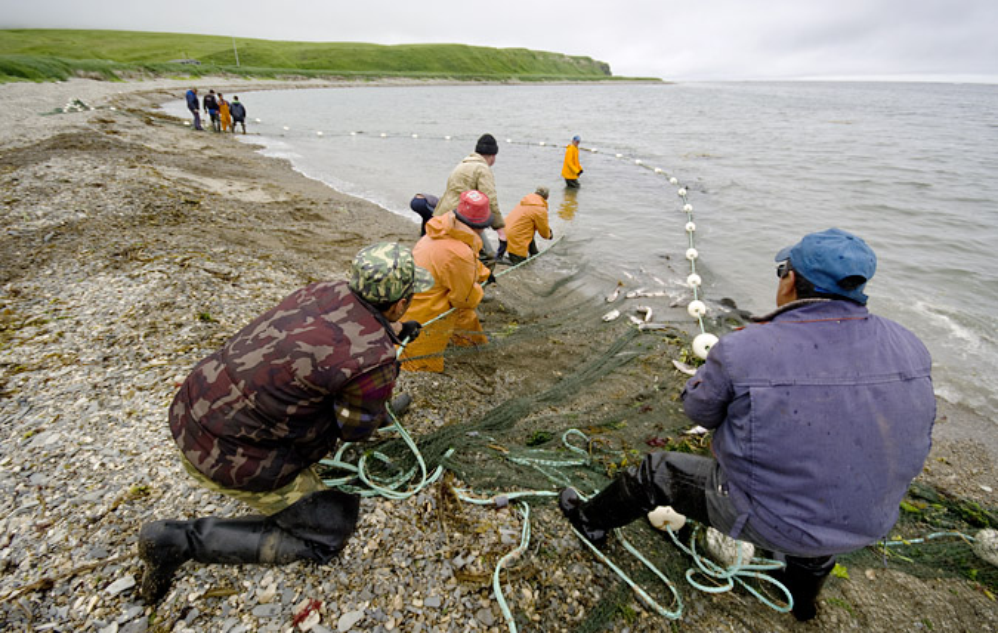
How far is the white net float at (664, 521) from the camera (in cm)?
317.4
